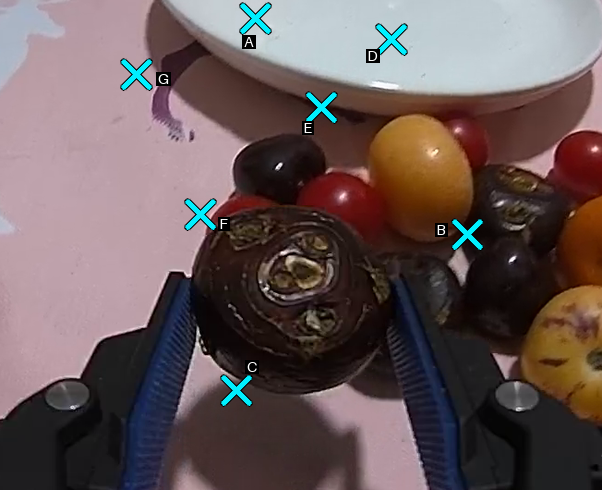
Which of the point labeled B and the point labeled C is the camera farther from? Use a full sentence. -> In terms of distance to the camera, between the point labeled B and the point labeled C the larger belongs to the point labeled B.
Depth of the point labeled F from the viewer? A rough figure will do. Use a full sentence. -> The camera sees the point labeled F at a depth of 21 centimetres.
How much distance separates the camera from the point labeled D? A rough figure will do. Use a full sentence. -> Looking through the camera, the point labeled D is about 28 centimetres away.
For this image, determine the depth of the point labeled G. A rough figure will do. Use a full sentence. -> From where the picture was taken, the point labeled G is about 26 centimetres away.
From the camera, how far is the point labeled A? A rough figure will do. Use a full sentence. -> By my estimate, the point labeled A is 29 centimetres from the camera.
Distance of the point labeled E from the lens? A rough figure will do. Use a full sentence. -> By my estimate, the point labeled E is 25 centimetres from the camera.
